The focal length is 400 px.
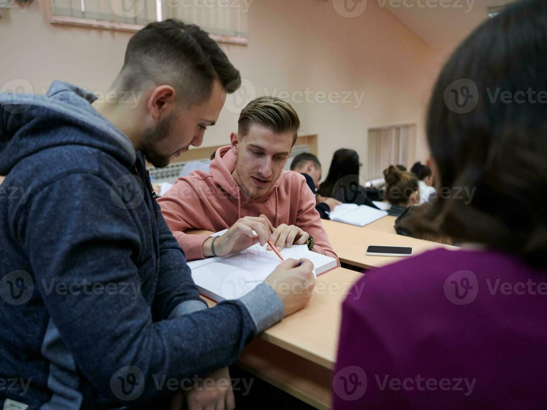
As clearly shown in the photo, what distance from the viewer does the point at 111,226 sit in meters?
0.68

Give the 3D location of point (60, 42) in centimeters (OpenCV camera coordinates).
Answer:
(-148, -113, 273)

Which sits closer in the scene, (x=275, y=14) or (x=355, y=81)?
(x=275, y=14)

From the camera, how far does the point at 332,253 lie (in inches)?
58.0

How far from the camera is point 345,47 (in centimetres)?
495

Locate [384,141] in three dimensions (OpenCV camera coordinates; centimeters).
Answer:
(172, -99, 618)

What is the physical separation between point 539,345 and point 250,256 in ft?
2.85

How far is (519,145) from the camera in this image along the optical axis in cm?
44

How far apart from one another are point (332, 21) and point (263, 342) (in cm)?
447

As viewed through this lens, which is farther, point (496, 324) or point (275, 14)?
point (275, 14)

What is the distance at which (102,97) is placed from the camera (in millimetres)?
907

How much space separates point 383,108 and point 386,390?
5.78m

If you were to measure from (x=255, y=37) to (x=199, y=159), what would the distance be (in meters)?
1.33

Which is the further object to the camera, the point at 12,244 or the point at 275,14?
the point at 275,14

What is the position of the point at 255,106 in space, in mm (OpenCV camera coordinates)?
(-68, -381, 1523)

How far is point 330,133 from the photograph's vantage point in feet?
16.3

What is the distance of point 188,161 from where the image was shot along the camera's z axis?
368 cm

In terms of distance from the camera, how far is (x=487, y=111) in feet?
1.53

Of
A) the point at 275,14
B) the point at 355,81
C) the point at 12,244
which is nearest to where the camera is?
the point at 12,244

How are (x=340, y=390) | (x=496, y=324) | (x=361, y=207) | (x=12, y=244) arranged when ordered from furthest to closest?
1. (x=361, y=207)
2. (x=12, y=244)
3. (x=340, y=390)
4. (x=496, y=324)

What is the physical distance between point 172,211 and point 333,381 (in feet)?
3.62

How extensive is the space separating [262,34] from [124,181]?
3.58 metres

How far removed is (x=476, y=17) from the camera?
181 inches
